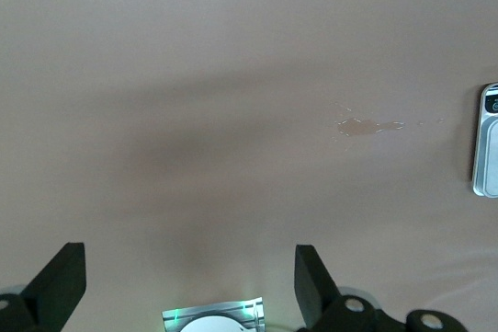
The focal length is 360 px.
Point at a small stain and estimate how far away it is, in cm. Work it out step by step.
Location: (366, 128)
Edges: (337, 126), (402, 126)
Size in pixels = 402 − 337 = 65 px
Actual size ≈ 11.3 cm
Depth = focal length × actual size ÷ size in pixels = 360 × 11.3 ÷ 65 = 62.6 cm
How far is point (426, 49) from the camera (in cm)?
55.7
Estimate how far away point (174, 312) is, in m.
0.68
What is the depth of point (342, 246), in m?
0.66
